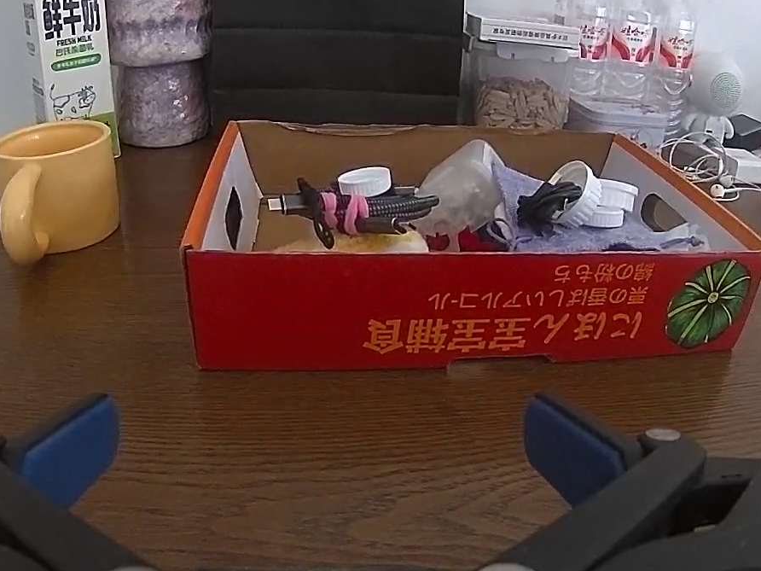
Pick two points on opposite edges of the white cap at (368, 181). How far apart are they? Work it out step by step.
True span ≈ 3.0 cm
Endpoints: (337, 181), (392, 181)
Apparent span = 392 - 337 = 55 px
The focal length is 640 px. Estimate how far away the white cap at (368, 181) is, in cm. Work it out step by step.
Distance = focal length * true span / apparent span = 640 * 3.0 / 55 = 34.9 cm
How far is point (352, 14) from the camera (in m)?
0.606
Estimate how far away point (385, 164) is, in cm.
51.0
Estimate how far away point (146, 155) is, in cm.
64.5
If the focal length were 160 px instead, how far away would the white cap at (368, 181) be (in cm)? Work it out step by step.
Distance = focal length * true span / apparent span = 160 * 3.0 / 55 = 8.7 cm
